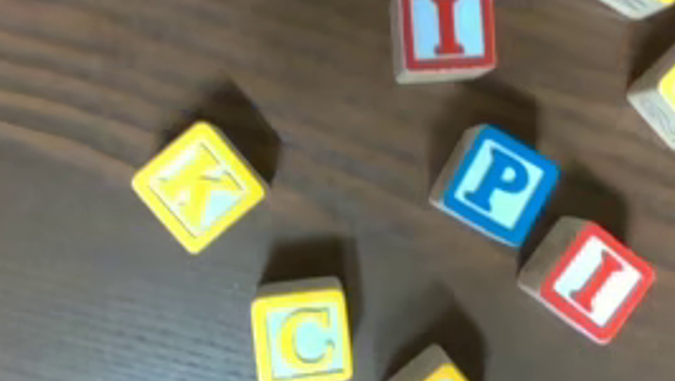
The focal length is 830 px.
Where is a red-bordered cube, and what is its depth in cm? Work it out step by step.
Location: (445, 49)
Edges: (391, 32), (492, 25)
Size in pixels = √((492 - 391)² + (32 - 25)²) = 101 px
True size ≈ 3.2 cm
Distance from the camera = focal length × true size / size in pixels = 830 × 3.2 / 101 = 26.3 cm
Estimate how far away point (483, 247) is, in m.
0.297
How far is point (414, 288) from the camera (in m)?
0.294
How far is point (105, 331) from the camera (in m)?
0.281
